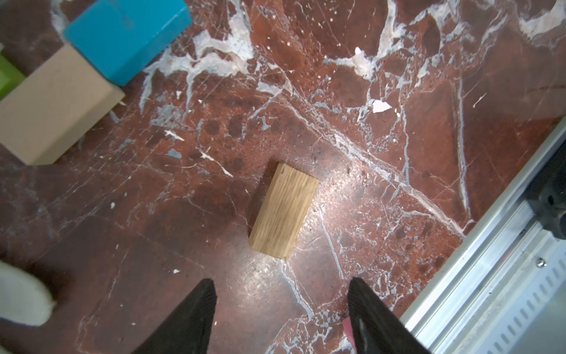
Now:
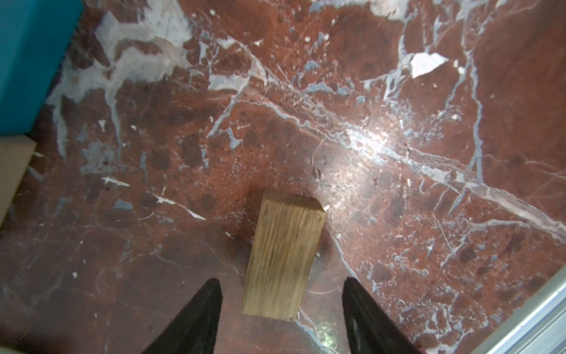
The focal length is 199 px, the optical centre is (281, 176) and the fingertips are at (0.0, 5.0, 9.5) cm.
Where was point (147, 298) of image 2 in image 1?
[168, 236]
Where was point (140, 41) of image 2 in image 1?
[220, 51]
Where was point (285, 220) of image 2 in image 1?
[293, 180]
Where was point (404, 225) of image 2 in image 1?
[363, 205]
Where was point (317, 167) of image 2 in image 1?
[314, 154]
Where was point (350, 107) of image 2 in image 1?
[338, 121]
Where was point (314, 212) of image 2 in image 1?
[312, 178]
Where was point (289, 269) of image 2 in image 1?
[290, 216]
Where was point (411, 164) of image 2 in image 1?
[369, 164]
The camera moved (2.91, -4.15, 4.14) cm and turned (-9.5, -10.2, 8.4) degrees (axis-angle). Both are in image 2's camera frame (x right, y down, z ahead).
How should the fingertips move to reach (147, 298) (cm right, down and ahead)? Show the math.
In image 1: (168, 236)
Lens distortion: small
With the camera's turn undone = (168, 236) rotated by (9.5, 10.2, -8.4) degrees = (221, 210)
Shift in y = 210 − 298 = -88 px
Pixels from centre = 210 − 176 = 34 px
Depth = (focal length × move down − pixels from centre × move ahead) ÷ shift = (199 × (-4.15) − 34 × 4.14) ÷ (-88) = (-825.85 − 140.76) ÷ (-88) = -966.61 ÷ (-88) = 11.0 cm
Right of the camera ≈ -7.4 cm
Down from the camera ≈ 6.4 cm
From the fingertips = (right, down, depth) − fingertips = (-7.4, 6.4, 11.0) − (0.0, 5.0, 9.5) = (-7.4, 1.4, 1.5) cm
Would closing now pinch that exact spot? no
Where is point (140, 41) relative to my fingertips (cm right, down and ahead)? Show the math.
In image 1: (220, 51)
Lens distortion: small
With the camera's turn undone = (220, 51) rotated by (9.5, 10.2, -8.4) degrees = (231, 16)
Shift in x = 231 − 140 = 91 px
Pixels from centre = 231 − 281 = -50 px
Depth = (focal length × move right − pixels from centre × move ahead) ÷ shift = (199 × 2.91 − (-50) × 4.14) ÷ 91 = (579.09 − (-207)) ÷ 91 = 786.09 ÷ 91 = 8.6 cm
Right of the camera ≈ -6.2 cm
Down from the camera ≈ -5.5 cm
From the fingertips = (right, down, depth) − fingertips = (-6.2, -5.5, 8.6) − (0.0, 5.0, 9.5) = (-6.2, -10.5, -0.9) cm
Would closing now pinch that exact spot? no
